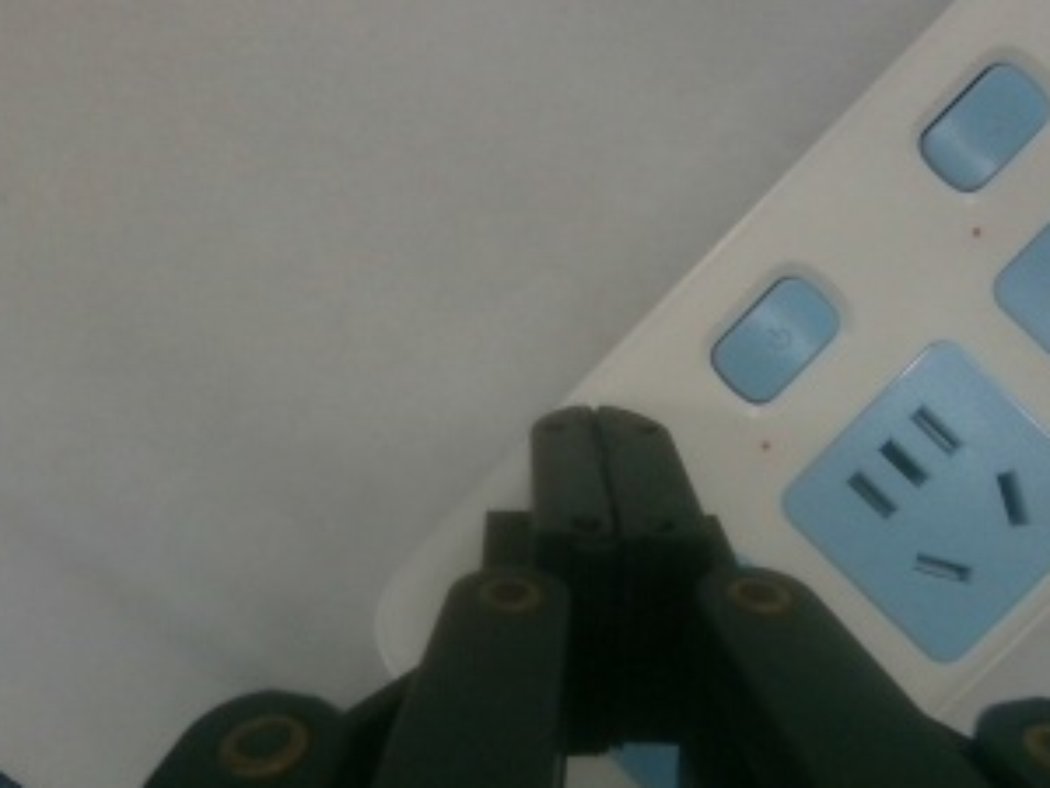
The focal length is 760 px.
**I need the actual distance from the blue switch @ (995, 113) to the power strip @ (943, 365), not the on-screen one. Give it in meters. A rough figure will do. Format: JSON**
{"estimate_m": 0.04}

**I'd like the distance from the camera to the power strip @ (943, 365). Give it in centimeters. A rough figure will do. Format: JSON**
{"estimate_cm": 11}

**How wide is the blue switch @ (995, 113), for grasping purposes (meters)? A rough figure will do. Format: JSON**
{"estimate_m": 0.01}

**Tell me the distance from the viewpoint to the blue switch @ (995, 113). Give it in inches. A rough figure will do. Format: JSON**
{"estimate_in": 4}

